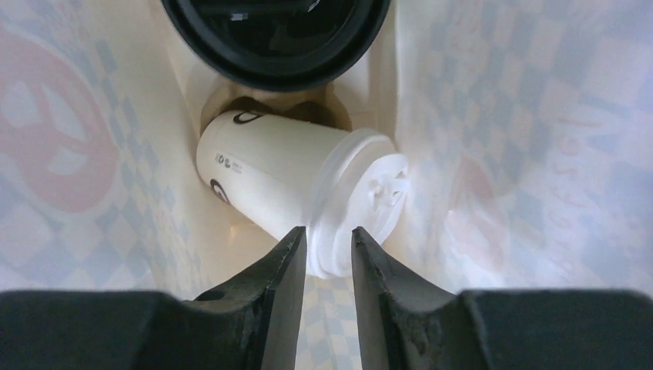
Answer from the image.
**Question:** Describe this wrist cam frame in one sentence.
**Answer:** Two dark gripper fingers reach toward a white disposable cup lying on its side in a pale bag with a checkered pattern, with a round black object above it.

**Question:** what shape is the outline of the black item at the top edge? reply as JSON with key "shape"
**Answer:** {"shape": "round"}

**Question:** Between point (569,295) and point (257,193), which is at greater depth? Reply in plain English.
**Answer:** Looks like point (257,193).

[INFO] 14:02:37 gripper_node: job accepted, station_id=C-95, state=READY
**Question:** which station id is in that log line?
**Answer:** The station id in the log line is C-95.

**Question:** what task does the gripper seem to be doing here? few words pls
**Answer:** Grasping a lidded cup inside a bag

